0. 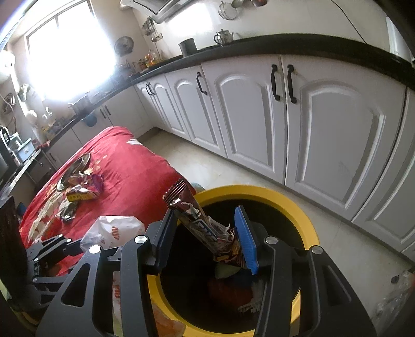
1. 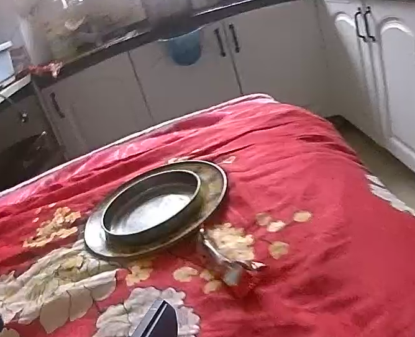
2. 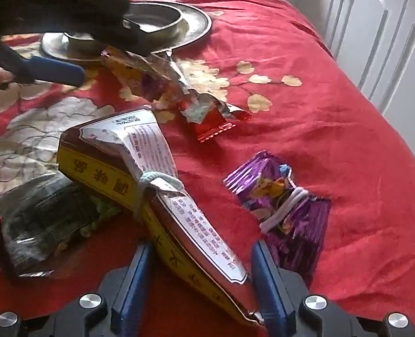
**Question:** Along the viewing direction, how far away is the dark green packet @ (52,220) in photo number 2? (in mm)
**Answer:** From the look of it, the dark green packet @ (52,220) in photo number 2 is 121 mm from the camera.

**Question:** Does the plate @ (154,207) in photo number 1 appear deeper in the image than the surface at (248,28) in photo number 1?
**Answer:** no

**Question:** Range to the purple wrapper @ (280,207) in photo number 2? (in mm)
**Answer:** Along the camera's viewing axis, the purple wrapper @ (280,207) in photo number 2 is 121 mm out.

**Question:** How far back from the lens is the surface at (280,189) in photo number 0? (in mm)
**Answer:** The distance from the camera to the surface at (280,189) in photo number 0 is 773 mm.

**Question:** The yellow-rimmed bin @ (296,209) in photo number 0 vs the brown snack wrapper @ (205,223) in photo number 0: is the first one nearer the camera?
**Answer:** no

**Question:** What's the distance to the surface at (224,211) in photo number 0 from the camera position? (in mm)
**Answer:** In camera coordinates, the surface at (224,211) in photo number 0 has a depth of 307 mm.

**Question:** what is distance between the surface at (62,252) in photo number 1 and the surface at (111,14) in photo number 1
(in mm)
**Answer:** As the crow flies, the surface at (62,252) in photo number 1 to the surface at (111,14) in photo number 1 is 1757 mm.

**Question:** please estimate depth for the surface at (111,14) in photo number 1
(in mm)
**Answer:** From the lens, the surface at (111,14) in photo number 1 is about 1906 mm away.

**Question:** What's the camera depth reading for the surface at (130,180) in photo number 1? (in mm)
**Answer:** The surface at (130,180) in photo number 1 appears at a camera distance of 562 mm.

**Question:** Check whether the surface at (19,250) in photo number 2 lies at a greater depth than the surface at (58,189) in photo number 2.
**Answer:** no

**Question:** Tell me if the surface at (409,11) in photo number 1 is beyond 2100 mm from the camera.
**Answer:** no

